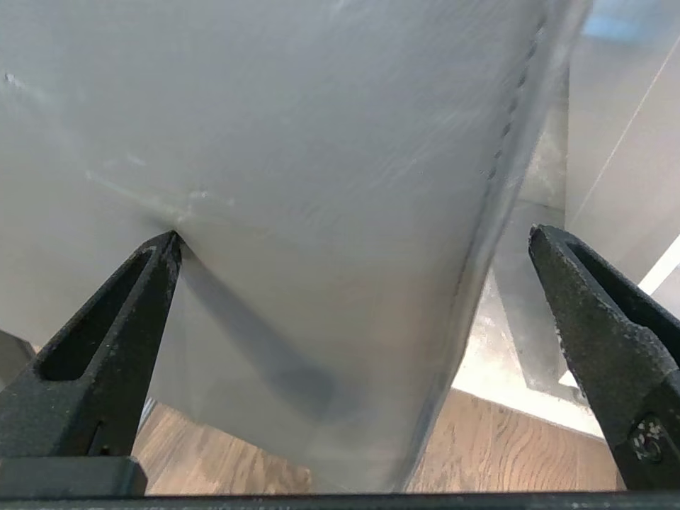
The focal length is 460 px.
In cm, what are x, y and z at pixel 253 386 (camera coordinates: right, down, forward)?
(-3.0, 4.6, 15.8)

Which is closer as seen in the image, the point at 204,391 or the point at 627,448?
the point at 627,448

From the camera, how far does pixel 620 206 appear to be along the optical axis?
2.177 feet

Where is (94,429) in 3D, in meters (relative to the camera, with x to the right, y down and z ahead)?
(-0.039, 0.028, 0.070)

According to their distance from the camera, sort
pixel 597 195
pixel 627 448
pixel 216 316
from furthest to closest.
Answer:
pixel 597 195 > pixel 216 316 > pixel 627 448

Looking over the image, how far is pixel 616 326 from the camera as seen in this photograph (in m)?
0.082

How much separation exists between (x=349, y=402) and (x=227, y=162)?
85 mm

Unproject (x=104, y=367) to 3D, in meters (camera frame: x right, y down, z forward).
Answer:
(-0.040, 0.019, 0.075)

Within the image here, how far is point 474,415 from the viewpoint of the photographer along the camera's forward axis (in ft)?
2.535

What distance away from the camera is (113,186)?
11.4 cm

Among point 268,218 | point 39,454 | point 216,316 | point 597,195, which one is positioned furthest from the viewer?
point 597,195

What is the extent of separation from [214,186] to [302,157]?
0.084ft

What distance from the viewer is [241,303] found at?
129 millimetres

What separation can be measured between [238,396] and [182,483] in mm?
619

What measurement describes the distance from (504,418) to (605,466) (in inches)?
6.35

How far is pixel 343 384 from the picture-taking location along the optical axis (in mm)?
138

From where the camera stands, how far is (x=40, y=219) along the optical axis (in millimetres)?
138

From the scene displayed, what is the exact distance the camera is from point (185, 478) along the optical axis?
0.678 meters

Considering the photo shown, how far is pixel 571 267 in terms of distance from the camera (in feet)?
0.315

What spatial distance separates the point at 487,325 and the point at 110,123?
2.872 feet

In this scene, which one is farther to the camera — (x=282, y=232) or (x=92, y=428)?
(x=282, y=232)

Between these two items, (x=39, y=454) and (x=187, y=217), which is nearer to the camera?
(x=39, y=454)
